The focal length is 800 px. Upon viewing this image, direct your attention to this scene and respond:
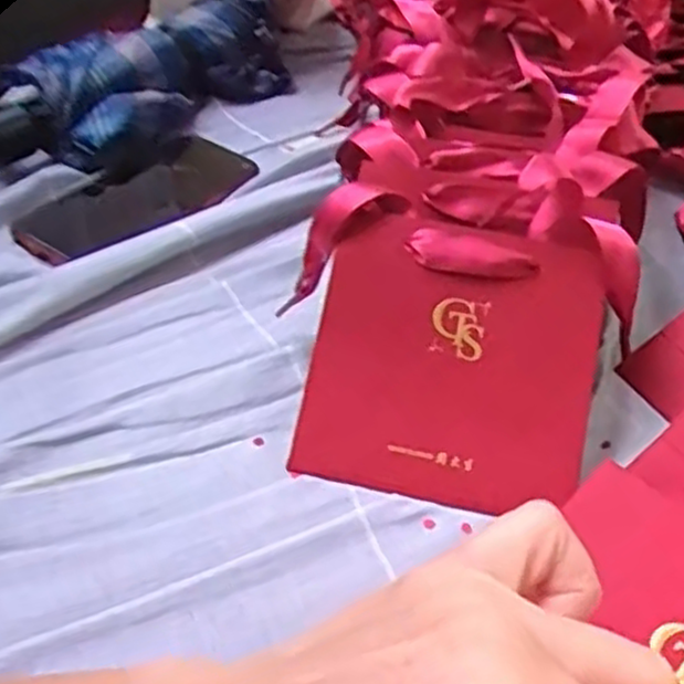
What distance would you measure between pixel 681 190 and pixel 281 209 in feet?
1.01

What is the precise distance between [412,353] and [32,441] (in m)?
0.19

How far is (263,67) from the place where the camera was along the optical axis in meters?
0.65

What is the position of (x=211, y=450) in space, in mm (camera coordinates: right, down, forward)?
(-66, 54, 405)

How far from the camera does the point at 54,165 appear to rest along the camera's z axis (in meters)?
0.54

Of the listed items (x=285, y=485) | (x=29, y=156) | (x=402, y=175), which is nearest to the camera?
(x=285, y=485)

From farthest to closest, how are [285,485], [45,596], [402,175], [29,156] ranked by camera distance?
[29,156]
[402,175]
[285,485]
[45,596]

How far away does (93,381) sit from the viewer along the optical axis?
0.43 m

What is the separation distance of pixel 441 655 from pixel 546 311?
0.28m

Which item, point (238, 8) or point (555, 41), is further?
point (238, 8)

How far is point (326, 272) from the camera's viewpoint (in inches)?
16.64

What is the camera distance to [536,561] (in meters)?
0.19

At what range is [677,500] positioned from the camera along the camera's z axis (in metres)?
0.34

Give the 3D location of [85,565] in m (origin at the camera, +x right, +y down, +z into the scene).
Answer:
(-0.113, 0.098, 0.356)

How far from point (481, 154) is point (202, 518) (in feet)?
0.81

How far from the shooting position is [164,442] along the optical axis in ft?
1.33

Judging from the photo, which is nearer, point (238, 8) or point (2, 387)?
point (2, 387)

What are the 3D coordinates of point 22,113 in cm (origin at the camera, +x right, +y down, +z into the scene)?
(-21.3, -15.2, 53.1)

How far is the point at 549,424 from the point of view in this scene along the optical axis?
0.40m

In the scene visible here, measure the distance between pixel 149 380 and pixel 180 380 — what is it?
0.02m

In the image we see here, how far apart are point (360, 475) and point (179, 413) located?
100 millimetres

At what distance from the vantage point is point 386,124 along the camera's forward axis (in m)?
0.46

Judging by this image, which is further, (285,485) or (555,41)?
(555,41)
